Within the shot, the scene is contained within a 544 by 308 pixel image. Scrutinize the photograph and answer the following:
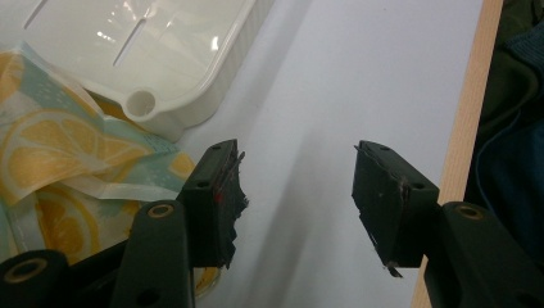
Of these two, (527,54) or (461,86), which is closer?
(461,86)

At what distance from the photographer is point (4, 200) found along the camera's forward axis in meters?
0.077

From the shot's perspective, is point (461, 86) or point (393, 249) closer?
point (393, 249)

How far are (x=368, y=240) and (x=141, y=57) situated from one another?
0.165 metres

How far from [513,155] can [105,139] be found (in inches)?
11.10

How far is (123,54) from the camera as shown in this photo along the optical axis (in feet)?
0.539

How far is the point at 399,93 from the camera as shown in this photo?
165 millimetres

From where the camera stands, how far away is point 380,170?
8.5 cm

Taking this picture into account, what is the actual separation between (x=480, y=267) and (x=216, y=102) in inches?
5.10

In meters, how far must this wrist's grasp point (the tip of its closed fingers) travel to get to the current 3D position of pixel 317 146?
0.047

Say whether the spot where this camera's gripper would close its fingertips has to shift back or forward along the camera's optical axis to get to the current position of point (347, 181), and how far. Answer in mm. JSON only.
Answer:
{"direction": "forward", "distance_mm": 38}

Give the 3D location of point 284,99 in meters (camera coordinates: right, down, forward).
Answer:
(0.007, -0.032, 0.163)

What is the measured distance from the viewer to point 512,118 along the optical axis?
0.788 feet

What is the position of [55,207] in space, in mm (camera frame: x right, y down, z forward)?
(-76, 19, 97)

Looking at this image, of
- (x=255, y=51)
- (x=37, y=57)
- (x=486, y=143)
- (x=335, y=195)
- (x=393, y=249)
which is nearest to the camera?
(x=393, y=249)

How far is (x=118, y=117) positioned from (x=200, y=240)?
8.7cm

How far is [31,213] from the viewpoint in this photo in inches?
3.25

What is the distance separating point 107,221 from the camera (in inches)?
4.10

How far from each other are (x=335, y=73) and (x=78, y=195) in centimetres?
14.2

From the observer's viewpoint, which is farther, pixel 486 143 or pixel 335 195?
pixel 486 143

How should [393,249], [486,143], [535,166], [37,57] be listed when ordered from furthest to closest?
[486,143], [535,166], [37,57], [393,249]

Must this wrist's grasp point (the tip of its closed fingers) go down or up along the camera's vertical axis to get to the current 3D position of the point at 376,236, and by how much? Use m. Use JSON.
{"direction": "down", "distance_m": 0.018}

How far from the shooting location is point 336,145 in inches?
6.14

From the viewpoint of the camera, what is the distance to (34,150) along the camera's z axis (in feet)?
0.278

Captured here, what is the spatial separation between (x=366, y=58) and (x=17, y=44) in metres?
0.168

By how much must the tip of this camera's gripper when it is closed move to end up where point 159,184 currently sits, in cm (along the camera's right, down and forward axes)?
(-5.6, 0.5, 0.3)

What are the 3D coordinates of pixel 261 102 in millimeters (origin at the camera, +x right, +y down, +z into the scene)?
(-6, -30, 162)
